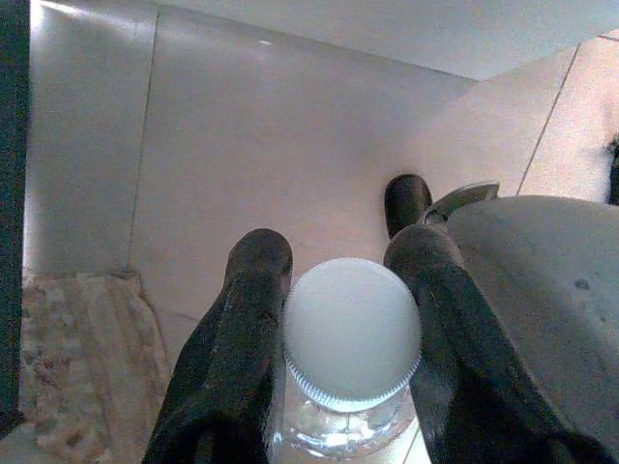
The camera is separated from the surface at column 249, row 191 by 62.0 cm.
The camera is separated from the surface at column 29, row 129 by 62.5 cm.
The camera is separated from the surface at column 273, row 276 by 8.0 cm.
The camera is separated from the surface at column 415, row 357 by 7.7 cm.
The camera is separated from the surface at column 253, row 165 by 61.1 cm.
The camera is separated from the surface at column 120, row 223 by 65.2 cm.
